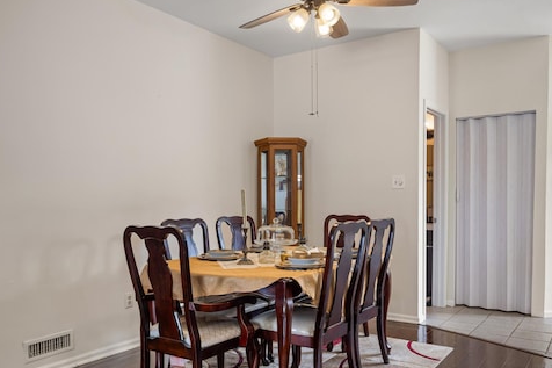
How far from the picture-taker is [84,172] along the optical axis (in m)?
3.29

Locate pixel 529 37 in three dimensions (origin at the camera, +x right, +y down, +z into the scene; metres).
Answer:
(2.41, -1.39, 4.50)

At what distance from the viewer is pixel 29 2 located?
3.04 metres

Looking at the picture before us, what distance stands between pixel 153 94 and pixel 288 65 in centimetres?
177

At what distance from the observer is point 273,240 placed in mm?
3231

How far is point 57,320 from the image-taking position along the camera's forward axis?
3090 mm

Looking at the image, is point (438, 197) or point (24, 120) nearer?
point (24, 120)

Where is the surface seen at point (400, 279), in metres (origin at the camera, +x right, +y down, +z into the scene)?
(1.16, 0.88, 4.30)

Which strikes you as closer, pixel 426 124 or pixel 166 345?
pixel 166 345

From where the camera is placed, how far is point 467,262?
4.93 meters

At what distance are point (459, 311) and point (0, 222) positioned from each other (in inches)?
161

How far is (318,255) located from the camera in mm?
2789

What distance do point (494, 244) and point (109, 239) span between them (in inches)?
147

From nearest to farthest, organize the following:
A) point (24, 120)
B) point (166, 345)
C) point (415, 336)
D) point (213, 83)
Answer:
point (166, 345), point (24, 120), point (415, 336), point (213, 83)

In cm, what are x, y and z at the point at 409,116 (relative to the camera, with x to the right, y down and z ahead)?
(121, -61, 426)

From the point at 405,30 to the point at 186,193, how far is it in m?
2.45

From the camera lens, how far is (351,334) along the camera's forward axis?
8.68 feet

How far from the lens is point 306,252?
2.83m

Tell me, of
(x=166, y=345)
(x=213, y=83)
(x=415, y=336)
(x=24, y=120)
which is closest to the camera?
(x=166, y=345)

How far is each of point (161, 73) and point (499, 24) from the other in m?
2.95

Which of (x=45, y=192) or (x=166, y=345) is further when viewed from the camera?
(x=45, y=192)

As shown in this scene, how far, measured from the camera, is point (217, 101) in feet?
14.7

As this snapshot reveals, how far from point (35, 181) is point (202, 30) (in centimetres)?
208
